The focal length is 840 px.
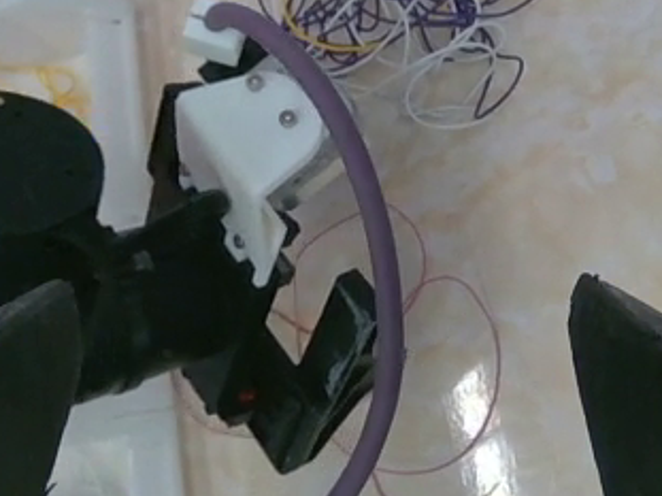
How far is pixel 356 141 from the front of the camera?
0.256m

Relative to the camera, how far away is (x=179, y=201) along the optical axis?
319 millimetres

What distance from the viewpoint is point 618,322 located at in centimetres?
12.6

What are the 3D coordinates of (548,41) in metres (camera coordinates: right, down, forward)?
(0.115, -0.109, 0.433)

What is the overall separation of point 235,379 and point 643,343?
0.767 feet

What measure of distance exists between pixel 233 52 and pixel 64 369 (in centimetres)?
15.2

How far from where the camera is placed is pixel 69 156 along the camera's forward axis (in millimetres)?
230

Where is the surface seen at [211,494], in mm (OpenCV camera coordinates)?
(-66, 136, 474)

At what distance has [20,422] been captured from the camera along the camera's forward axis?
0.122m

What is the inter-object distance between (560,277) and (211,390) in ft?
0.611

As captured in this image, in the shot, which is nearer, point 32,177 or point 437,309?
point 32,177

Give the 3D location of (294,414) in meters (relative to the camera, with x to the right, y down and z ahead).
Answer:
(-0.014, 0.064, 0.328)

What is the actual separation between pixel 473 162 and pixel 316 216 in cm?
9.3

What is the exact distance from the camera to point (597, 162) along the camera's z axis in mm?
418

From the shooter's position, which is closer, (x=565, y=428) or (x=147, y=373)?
(x=147, y=373)

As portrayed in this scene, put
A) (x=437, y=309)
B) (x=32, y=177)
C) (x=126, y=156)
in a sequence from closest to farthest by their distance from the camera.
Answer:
(x=32, y=177) → (x=437, y=309) → (x=126, y=156)

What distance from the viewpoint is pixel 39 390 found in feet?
0.425

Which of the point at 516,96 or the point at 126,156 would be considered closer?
the point at 516,96

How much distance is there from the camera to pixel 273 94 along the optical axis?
26.9 cm

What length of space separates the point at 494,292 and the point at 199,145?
0.667ft

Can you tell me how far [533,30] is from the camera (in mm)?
436

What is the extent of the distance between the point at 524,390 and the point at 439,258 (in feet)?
0.260

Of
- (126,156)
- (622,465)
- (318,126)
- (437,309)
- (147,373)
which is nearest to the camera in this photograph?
(622,465)
